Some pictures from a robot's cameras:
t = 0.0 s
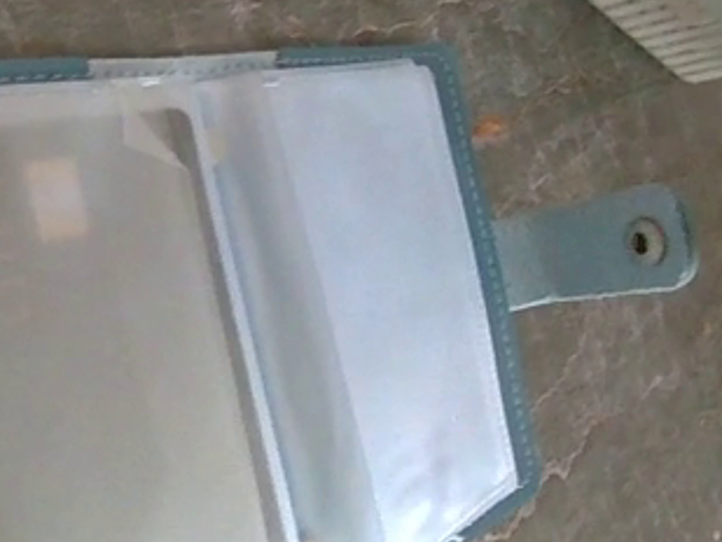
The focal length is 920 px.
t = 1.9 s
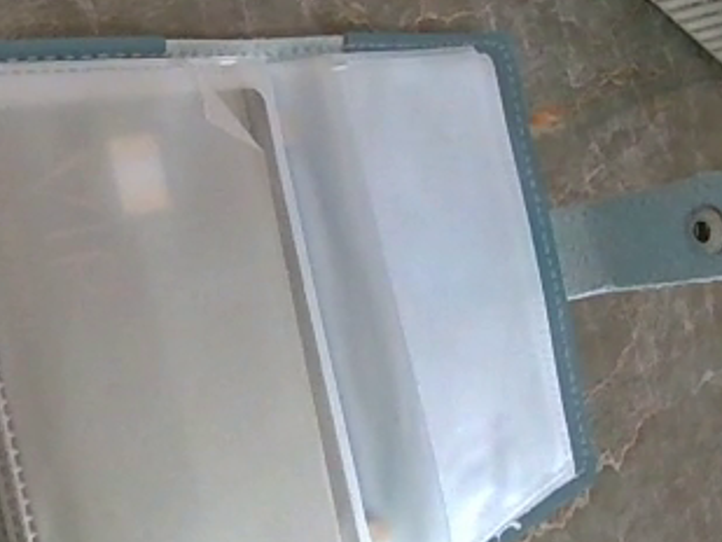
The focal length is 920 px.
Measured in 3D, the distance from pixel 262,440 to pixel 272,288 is 2 cm.
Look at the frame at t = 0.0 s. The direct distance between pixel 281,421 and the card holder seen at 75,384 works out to 4 cm.
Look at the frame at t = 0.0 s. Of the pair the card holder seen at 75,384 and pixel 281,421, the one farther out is pixel 281,421.
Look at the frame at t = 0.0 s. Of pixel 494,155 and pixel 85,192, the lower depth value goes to pixel 85,192.
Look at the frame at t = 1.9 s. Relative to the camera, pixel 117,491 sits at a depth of 11 cm.
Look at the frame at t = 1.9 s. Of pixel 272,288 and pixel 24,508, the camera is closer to pixel 24,508.
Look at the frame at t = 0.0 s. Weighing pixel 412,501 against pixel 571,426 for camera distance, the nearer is pixel 412,501.
